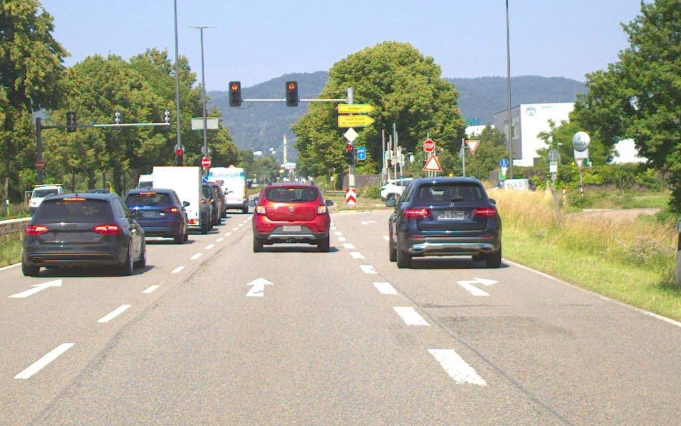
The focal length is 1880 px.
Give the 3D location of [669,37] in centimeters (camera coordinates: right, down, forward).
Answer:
(1148, -607, 6555)

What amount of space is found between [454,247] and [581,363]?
16.7 meters

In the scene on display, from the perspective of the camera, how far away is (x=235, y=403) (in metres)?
12.9

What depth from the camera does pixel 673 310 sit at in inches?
864

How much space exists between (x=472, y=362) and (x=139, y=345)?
3354 millimetres

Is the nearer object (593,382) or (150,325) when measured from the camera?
(593,382)

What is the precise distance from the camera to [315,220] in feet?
134

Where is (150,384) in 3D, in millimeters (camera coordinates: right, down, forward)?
(-1437, 1290, 14231)

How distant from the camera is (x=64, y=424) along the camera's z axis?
11.8m

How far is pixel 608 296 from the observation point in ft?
82.0

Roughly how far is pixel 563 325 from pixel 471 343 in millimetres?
2281

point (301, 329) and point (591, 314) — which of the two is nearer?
point (301, 329)

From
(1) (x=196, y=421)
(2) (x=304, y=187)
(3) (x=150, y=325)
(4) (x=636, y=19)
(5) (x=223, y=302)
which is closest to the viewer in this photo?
(1) (x=196, y=421)

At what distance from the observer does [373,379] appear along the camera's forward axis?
47.5 ft

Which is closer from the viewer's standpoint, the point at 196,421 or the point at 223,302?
the point at 196,421

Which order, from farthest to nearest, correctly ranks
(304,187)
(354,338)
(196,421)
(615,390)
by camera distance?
(304,187) → (354,338) → (615,390) → (196,421)

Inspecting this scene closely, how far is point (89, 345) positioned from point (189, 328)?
2.32 meters

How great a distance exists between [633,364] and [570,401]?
2742 mm

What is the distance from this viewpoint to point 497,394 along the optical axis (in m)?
13.6

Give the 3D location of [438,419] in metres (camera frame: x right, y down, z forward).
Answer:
(0.63, 1.32, 12.06)

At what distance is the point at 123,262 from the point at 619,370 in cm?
1669

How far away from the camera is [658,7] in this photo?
65.9m

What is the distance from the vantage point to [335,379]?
570 inches
